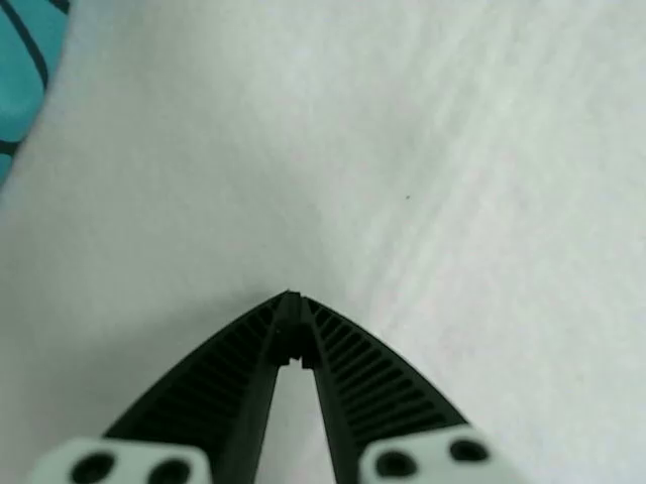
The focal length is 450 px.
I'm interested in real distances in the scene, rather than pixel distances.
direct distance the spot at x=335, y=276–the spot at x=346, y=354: 34 mm
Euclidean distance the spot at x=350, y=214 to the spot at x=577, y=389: 79 mm
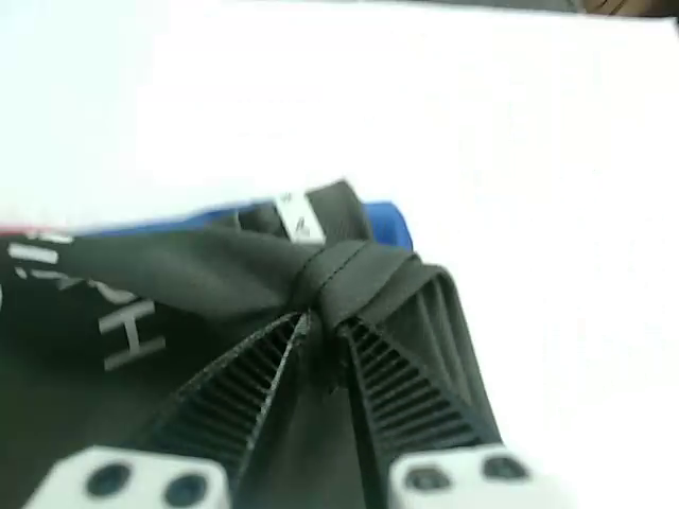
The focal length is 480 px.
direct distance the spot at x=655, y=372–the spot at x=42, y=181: 298 mm
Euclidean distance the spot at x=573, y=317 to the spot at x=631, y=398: 47 mm
